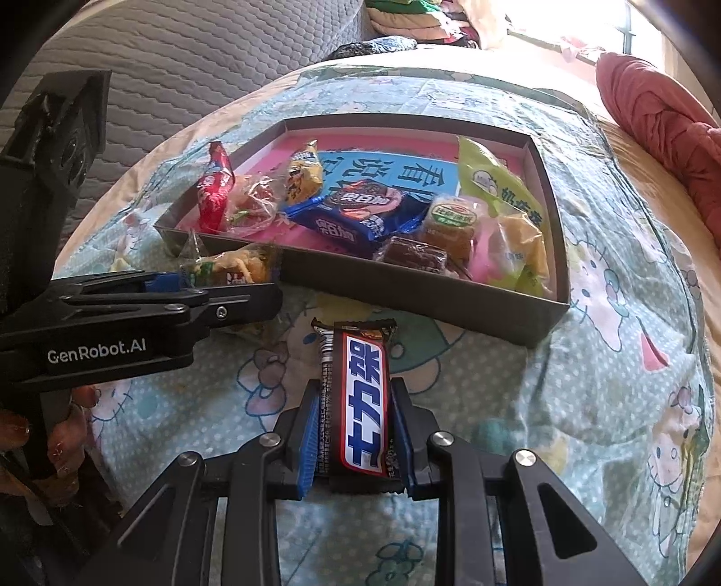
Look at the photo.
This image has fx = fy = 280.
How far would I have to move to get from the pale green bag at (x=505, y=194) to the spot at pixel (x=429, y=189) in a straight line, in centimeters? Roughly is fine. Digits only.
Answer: 8
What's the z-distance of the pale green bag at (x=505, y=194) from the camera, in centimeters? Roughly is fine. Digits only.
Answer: 13
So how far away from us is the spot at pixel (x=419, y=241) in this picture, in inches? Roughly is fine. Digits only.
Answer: 6
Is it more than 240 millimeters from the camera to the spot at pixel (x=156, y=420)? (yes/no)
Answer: no
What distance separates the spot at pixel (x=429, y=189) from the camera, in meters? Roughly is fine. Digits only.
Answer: 0.20
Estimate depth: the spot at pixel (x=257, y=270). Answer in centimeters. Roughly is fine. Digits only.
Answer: 13
